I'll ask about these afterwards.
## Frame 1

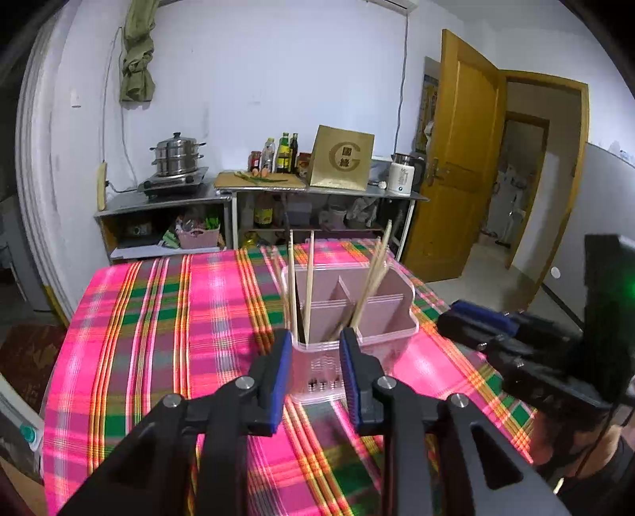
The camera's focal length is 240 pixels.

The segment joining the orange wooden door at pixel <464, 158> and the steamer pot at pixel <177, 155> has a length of 1789 mm.
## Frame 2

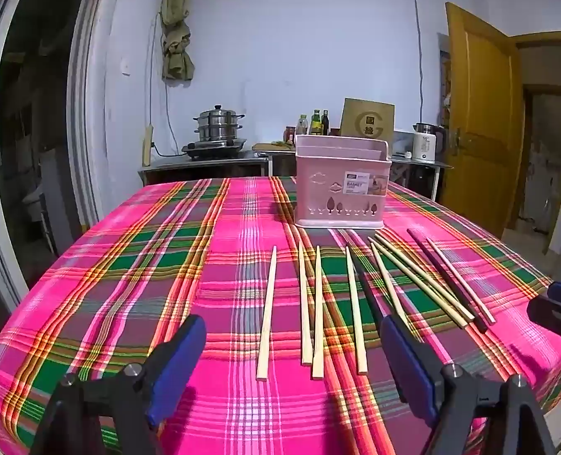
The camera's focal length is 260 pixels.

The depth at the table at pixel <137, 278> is 262 mm.
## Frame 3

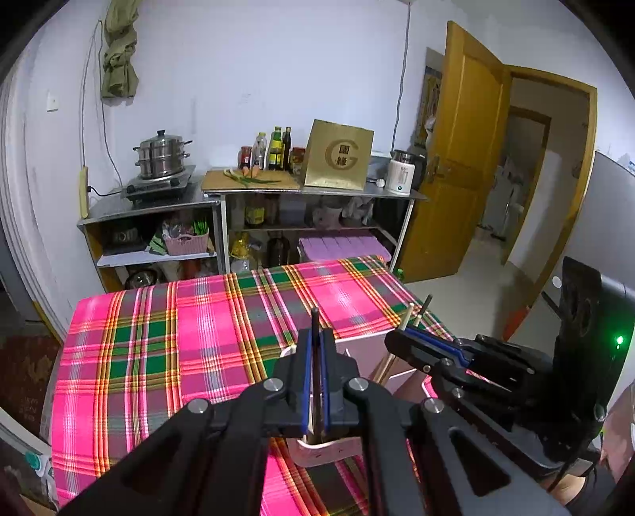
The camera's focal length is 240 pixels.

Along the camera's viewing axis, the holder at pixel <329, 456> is 231 mm out.
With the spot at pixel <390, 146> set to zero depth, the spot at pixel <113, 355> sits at -1197 mm.
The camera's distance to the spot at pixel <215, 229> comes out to 1015 mm.
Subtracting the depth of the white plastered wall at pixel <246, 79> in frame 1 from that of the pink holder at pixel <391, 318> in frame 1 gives -786 mm.
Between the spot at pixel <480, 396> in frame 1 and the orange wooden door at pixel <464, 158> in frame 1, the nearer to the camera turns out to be the spot at pixel <480, 396> in frame 1.
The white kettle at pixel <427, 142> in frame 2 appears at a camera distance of 1254 mm.
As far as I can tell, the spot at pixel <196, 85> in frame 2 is 1551 mm from the camera.
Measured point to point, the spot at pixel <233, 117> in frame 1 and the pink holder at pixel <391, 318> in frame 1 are 1463 mm apart.
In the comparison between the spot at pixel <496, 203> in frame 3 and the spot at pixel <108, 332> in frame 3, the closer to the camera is the spot at pixel <108, 332> in frame 3.
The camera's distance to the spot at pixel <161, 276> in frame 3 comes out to 1261 mm.
